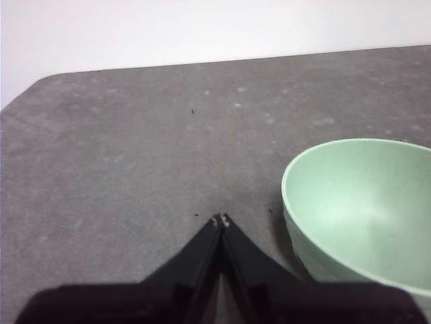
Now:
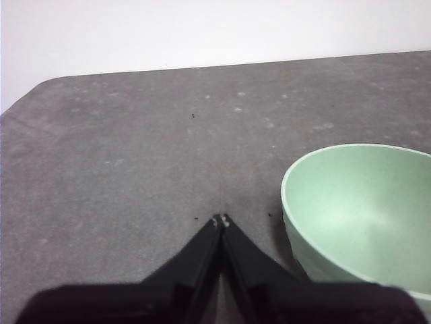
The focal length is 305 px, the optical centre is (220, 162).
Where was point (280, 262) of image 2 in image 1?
[280, 259]
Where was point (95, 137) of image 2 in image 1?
[94, 133]
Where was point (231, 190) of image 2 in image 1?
[232, 186]
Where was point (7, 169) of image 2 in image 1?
[6, 166]
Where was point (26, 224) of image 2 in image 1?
[26, 221]
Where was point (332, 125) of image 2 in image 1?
[332, 120]
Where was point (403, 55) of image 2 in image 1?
[403, 49]
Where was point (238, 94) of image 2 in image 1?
[237, 89]
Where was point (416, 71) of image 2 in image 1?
[417, 66]
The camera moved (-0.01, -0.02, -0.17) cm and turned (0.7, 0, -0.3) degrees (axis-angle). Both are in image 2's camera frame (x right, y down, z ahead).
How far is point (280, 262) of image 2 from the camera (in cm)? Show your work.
Match in image 1: (280, 259)
Lens distortion: small
Without the rotation = (280, 259) rotated by (-0.7, 0, 0.3) degrees = (280, 263)
Shift in y = 263 - 262 = 1 px, too small to triangulate
Depth by eye: about 26.0 cm
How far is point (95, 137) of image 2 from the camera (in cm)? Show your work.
Match in image 1: (94, 133)
Lens distortion: small
Without the rotation = (94, 133) rotated by (-0.7, 0, 0.3) degrees = (94, 136)
Shift in x = 94 - 95 = -1 px, too small to triangulate
Depth by eye: about 46.8 cm
